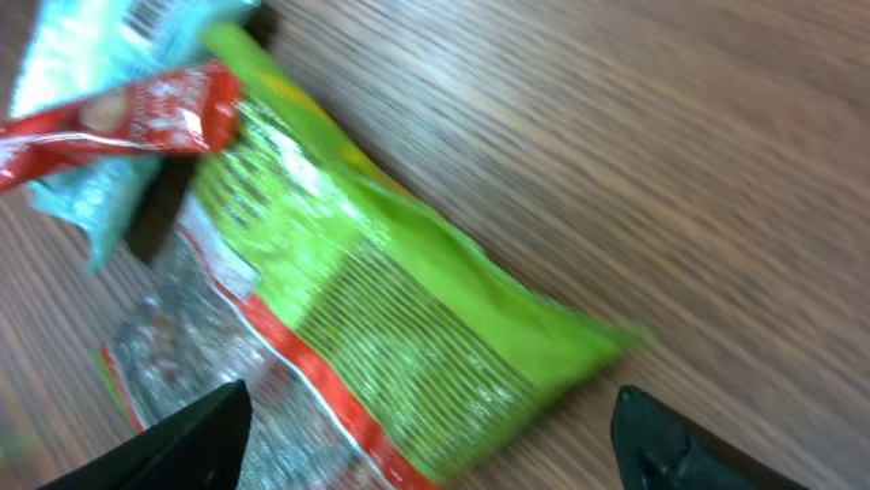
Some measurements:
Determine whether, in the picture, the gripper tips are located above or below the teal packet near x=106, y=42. below
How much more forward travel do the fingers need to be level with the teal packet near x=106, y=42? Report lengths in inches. 3.9 inches
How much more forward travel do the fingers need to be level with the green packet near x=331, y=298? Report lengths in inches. 1.2 inches
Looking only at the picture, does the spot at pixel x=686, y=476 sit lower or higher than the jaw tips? lower
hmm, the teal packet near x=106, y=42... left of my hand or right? left
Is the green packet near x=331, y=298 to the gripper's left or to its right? left
